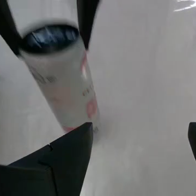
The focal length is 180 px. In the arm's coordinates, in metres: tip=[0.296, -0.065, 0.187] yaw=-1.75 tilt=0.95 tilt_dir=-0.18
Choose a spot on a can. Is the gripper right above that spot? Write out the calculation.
Can: pixel (60, 81)
Going straight down, the gripper lands at: (131, 180)
Gap right in the image ~ -0.064 m
Gap up in the image ~ 0.050 m
Image right, in the arm's axes = (cos(yaw), sin(yaw)) = (cos(-1.75), sin(-1.75)) = (-0.178, -0.984)
Image up, in the arm's axes = (-sin(yaw), cos(yaw)) = (0.984, -0.178)
Move = gap right * image right + gap up * image up = -0.064 * (-0.178, -0.984) + 0.050 * (0.984, -0.178) = (0.061, 0.054) m
Target = tip + move = (0.296, -0.065) + (0.061, 0.054) = (0.357, -0.011) m
Distance to move = sqrt(0.061**2 + 0.054**2) = 0.081 m
Lined up (within 0.02 m)? 0.081 >= 0.02, so no
